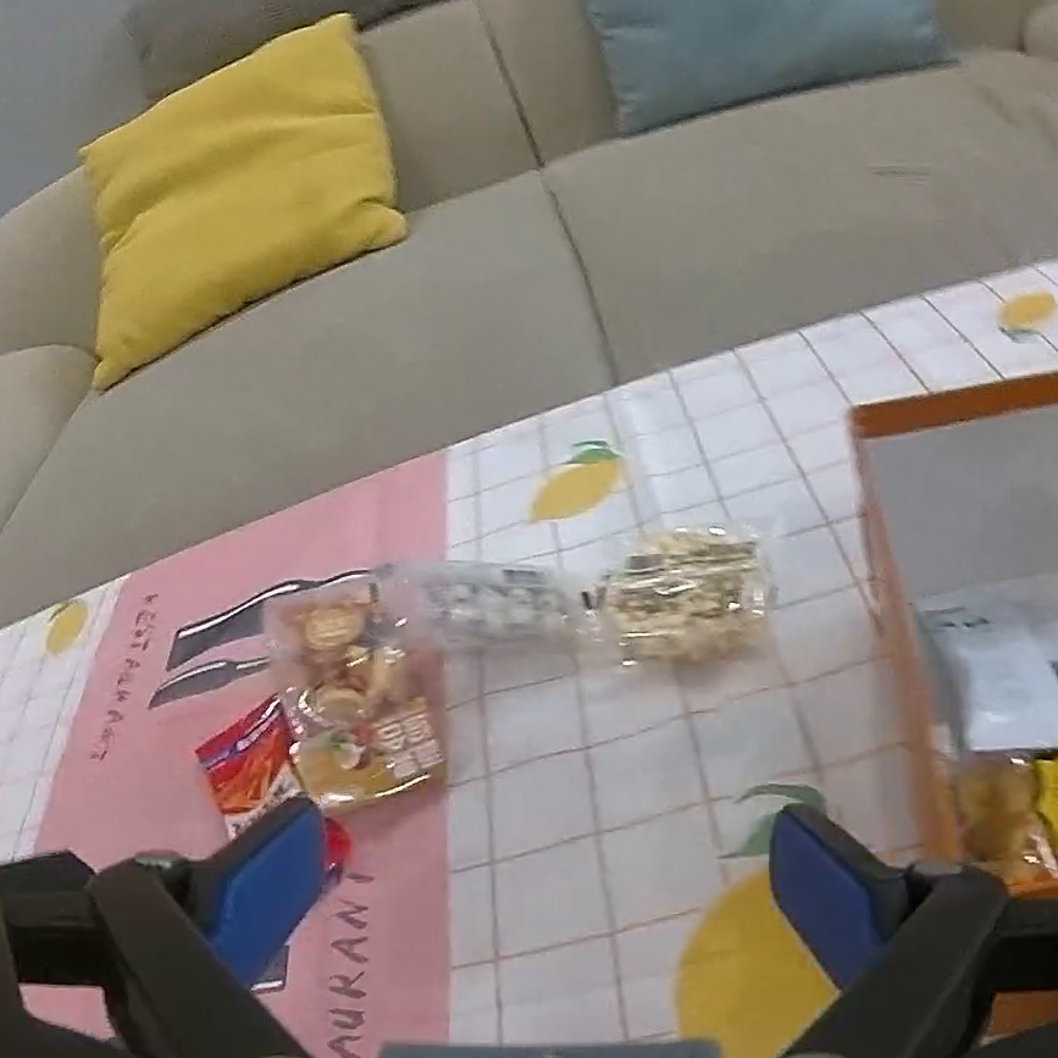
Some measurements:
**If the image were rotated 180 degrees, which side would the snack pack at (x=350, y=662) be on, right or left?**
Right

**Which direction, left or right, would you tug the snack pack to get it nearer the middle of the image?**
Right

